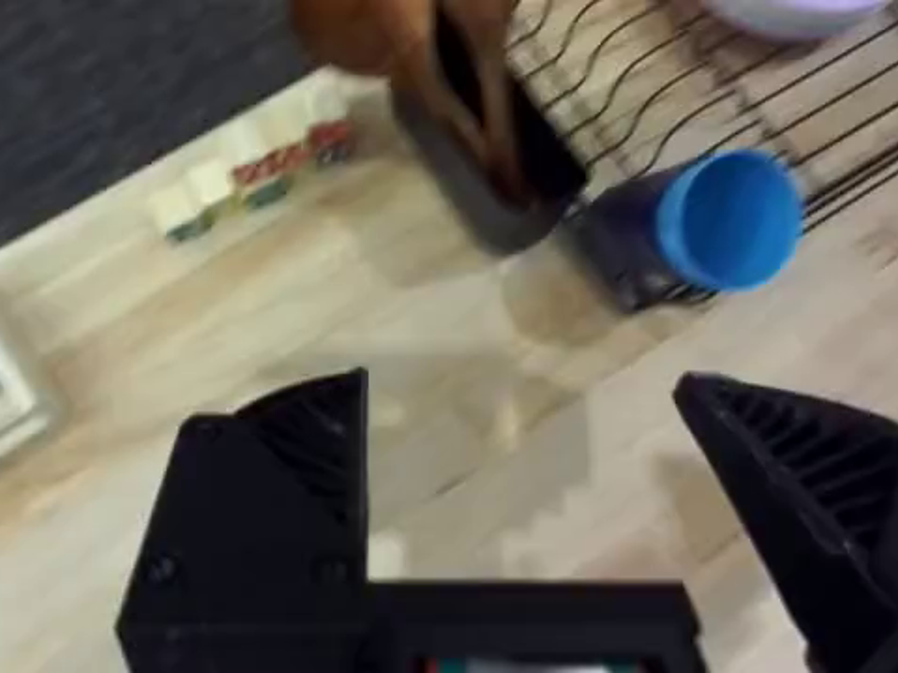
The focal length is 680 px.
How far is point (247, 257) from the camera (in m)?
0.495
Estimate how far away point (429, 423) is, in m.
0.471
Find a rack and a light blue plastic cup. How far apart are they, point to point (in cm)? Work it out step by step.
Rack: pixel (661, 90), depth ≈ 52.3 cm
Light blue plastic cup: pixel (732, 208), depth ≈ 41.3 cm
Offset in the image plane ≈ 11.2 cm
Depth offset = 52.3 − 41.3 = 11.0 cm
Total distance = √(offset in the image plane² + depth offset²) = √(11.2² + 11.0²) = 15.7 cm
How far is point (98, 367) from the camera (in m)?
0.475
